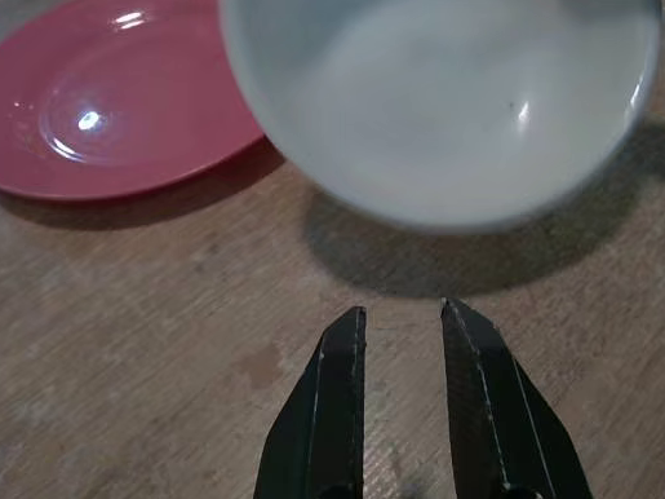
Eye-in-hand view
farther from lens, pixel (475,76) or pixel (122,61) = pixel (122,61)
estimated depth of pixel (466,98) (inches) = 7.9
larger camera distance pixel (239,150) or pixel (92,388) = pixel (239,150)
pixel (492,313) z-depth (inches) = 7.9
depth reading for pixel (482,186) (inches) = 7.4
